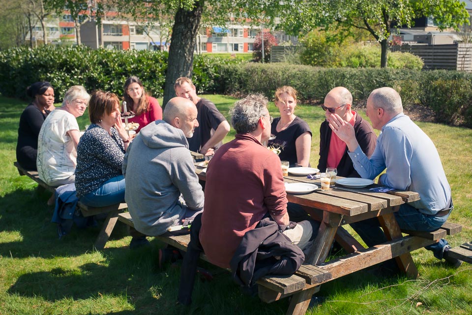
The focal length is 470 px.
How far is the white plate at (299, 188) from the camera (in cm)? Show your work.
Edge pixels: (285, 188), (318, 188)
Actual size ~ 26.0 cm
Apparent size = 318 - 285 = 33 px
Depth = focal length * actual size / apparent size = 470 * 26.0 / 33 = 370.3 cm
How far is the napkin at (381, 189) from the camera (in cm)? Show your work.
Edge pixels: (369, 189), (394, 189)
Actual size ~ 20.1 cm
Apparent size = 394 - 369 = 25 px
Depth = focal length * actual size / apparent size = 470 * 20.1 / 25 = 377.9 cm
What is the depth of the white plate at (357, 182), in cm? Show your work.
Edge pixels: (335, 182), (374, 182)
Actual size ~ 31.3 cm
Apparent size = 374 - 335 = 39 px
Depth = focal length * actual size / apparent size = 470 * 31.3 / 39 = 377.2 cm
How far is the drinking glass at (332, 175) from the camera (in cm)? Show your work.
Edge pixels: (331, 167), (331, 185)
Actual size ~ 14.4 cm
Apparent size = 185 - 167 = 18 px
Depth = focal length * actual size / apparent size = 470 * 14.4 / 18 = 376.0 cm
